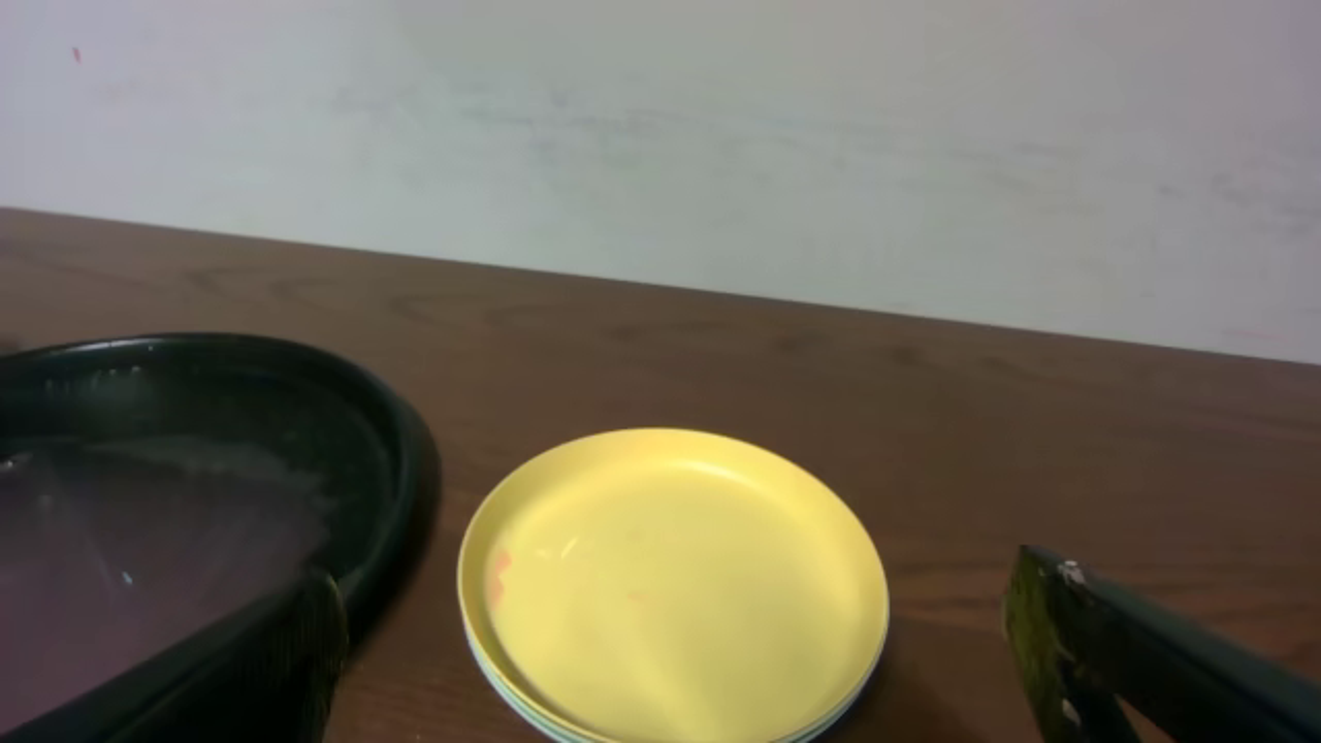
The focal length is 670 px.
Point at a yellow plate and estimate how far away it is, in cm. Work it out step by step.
Position in the image: (675, 597)
Endpoints: (458, 582), (886, 588)
Size in the image = √((886 - 458)² + (588 - 582)²) = 428 px
True size ≈ 18.5 cm
Distance = focal length · true size / size in the image = 670 · 18.5 / 428 = 29.0 cm
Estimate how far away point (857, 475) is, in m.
0.40
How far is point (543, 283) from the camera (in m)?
0.62
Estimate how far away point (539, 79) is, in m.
0.56
